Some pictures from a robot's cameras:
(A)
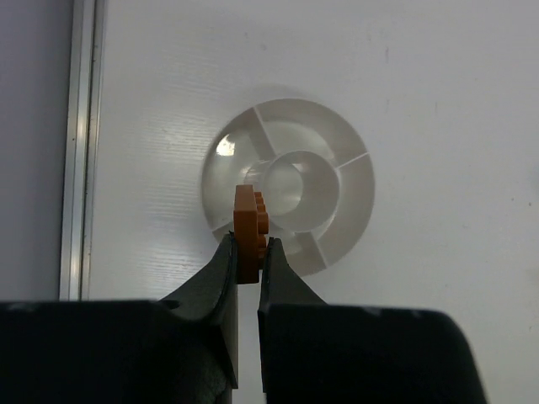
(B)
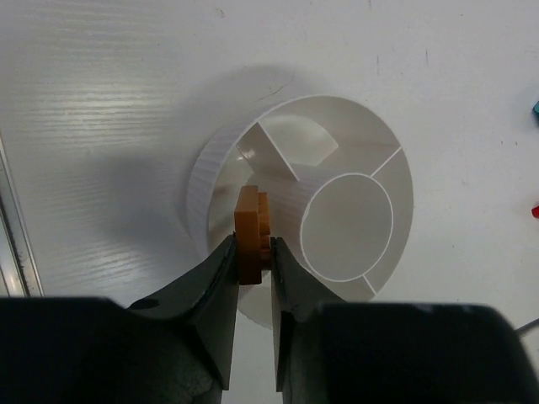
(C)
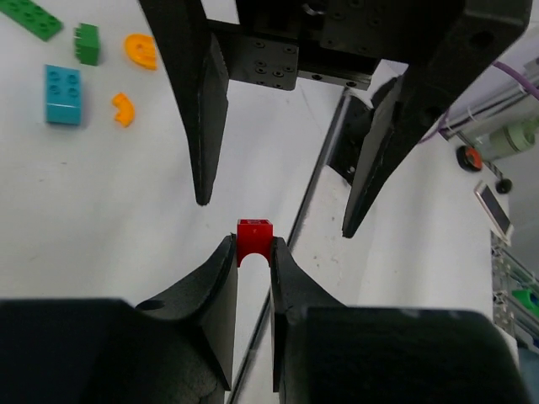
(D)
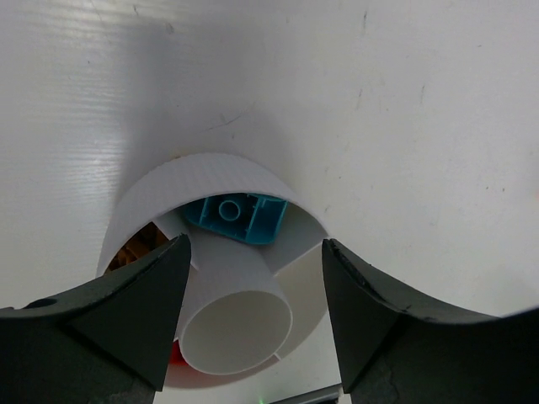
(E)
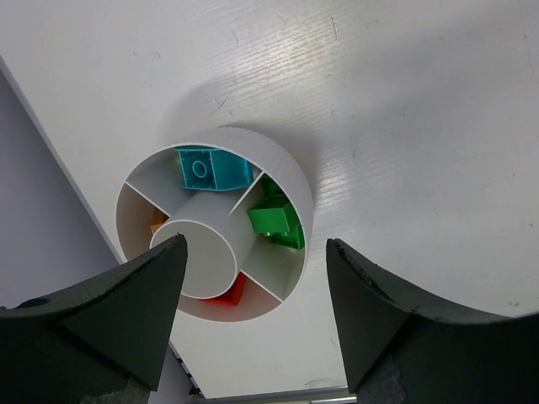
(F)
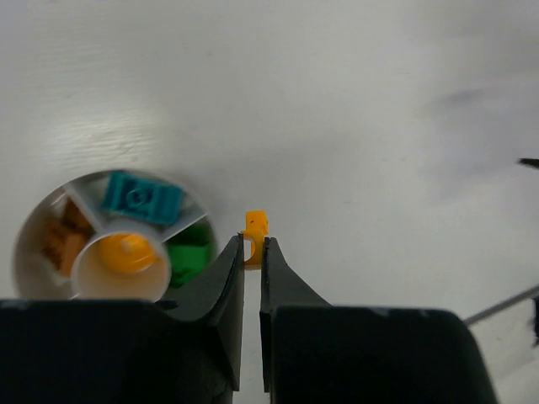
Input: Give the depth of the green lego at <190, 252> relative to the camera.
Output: Approx. 11 inches.
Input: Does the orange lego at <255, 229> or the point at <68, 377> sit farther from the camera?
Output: The orange lego at <255, 229>.
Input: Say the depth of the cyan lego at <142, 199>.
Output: Approx. 11 inches.
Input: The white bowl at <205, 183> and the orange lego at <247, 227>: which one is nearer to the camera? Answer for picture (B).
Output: The orange lego.
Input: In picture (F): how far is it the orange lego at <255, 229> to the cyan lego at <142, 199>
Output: Approx. 6 inches.
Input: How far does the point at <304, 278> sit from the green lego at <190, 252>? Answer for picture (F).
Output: Approx. 7 inches.
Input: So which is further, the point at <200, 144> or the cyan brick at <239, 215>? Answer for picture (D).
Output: The point at <200, 144>.
